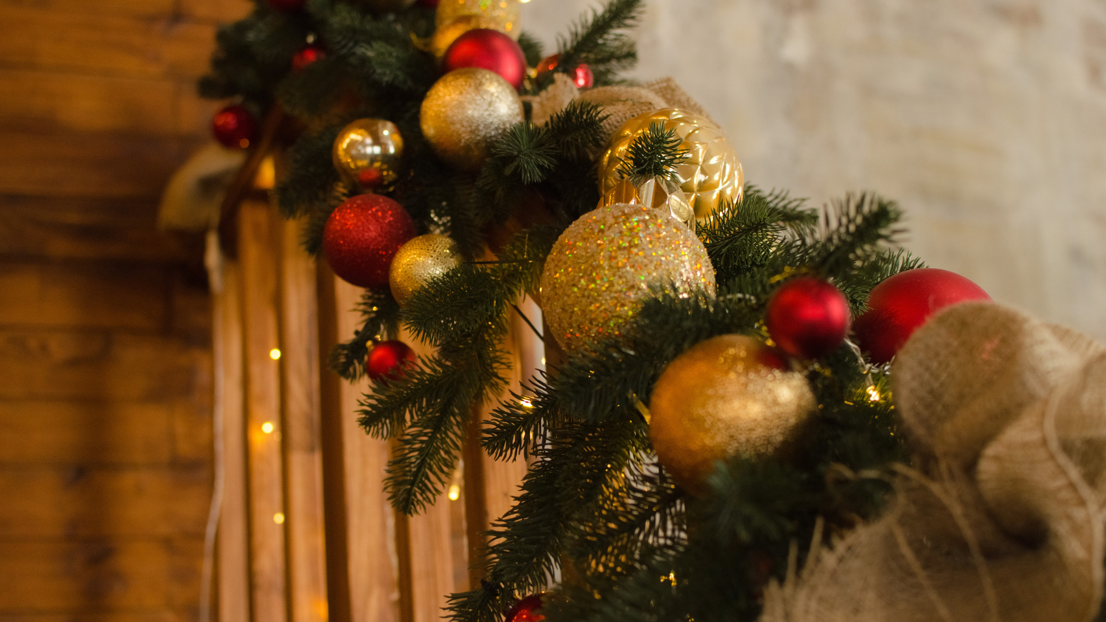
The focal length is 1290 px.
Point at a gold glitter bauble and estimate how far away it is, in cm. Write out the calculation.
Position in the image: (619, 270)
Opposite edges: (543, 306), (693, 233)
Size in pixels = √((693 − 543)² + (306 − 233)²) = 167 px
True size ≈ 7.8 cm
Distance = focal length × true size / size in pixels = 1290 × 7.8 / 167 = 60.3 cm
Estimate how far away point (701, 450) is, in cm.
52.7
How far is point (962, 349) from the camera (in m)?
0.508
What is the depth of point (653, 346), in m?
0.569
